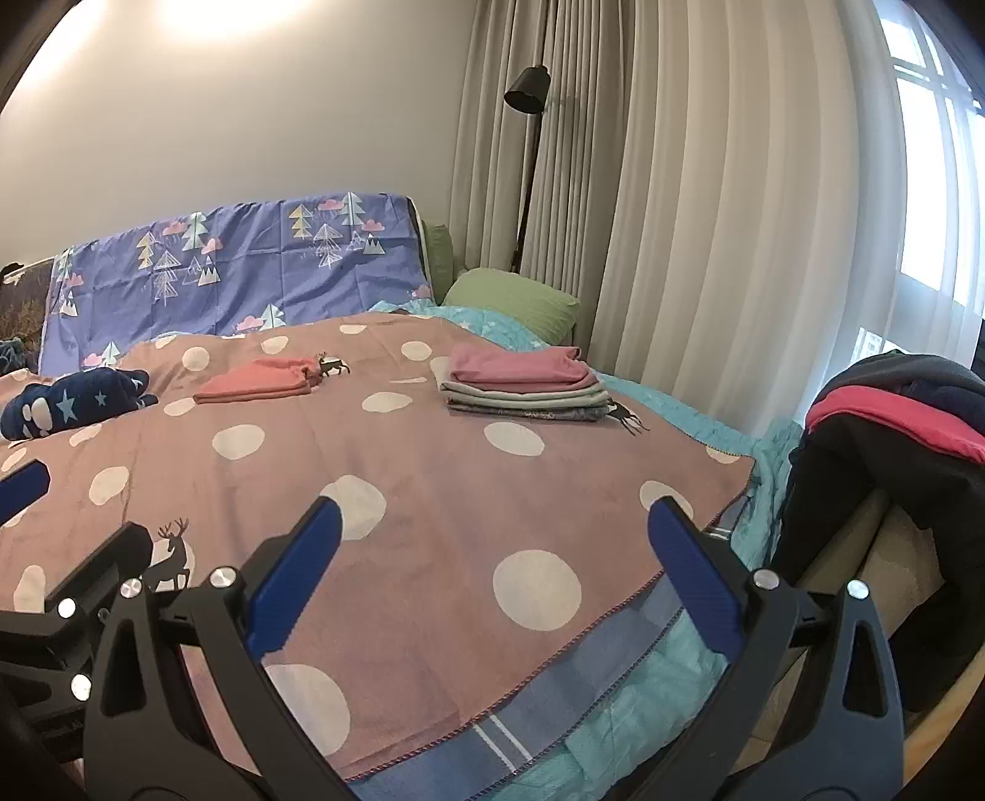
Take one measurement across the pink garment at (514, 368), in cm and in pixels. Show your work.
Real span ≈ 19.0 cm
Edges: (449, 367), (589, 370)
Span in the image = sqrt((589 - 449)^2 + (370 - 367)^2) = 140 px
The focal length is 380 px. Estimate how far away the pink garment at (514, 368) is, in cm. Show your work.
Depth = focal length * real span / span in the image = 380 * 19.0 / 140 = 51.6 cm
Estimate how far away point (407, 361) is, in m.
0.782
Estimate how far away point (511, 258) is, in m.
1.379
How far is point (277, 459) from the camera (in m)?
0.351
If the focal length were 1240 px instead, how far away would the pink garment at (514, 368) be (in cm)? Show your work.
Depth = focal length * real span / span in the image = 1240 * 19.0 / 140 = 168.3 cm
